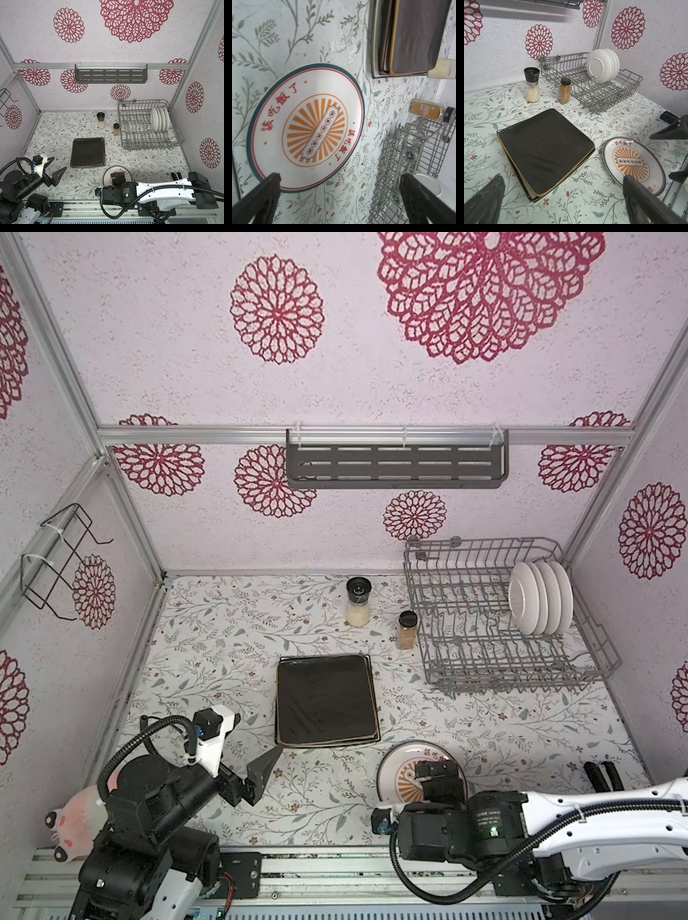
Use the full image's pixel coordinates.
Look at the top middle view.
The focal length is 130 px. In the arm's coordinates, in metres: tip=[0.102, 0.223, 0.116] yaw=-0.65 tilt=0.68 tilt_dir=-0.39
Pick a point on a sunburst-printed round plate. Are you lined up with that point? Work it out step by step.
Sunburst-printed round plate: at (304, 128)
Spot straight below the gripper: (294, 131)
Offset right in the image ≈ 0.014 m
Offset up in the image ≈ -0.001 m
Image right, in the arm's axes = (cos(yaw), sin(yaw)) = (cos(-0.65), sin(-0.65)) = (0.796, -0.605)
Image up, in the arm's axes = (-sin(yaw), cos(yaw)) = (0.605, 0.796)
Move = offset right × image right + offset up × image up = 0.014 × (0.796, -0.605) + (-0.001) × (0.605, 0.796) = (0.011, -0.009) m
Target = tip + move = (0.102, 0.223) + (0.011, -0.009) = (0.113, 0.214) m
Length of the move = √(0.011² + (-0.009)²) = 0.014 m
Lined up (within 0.02 m)? 0.014 < 0.02, so yes
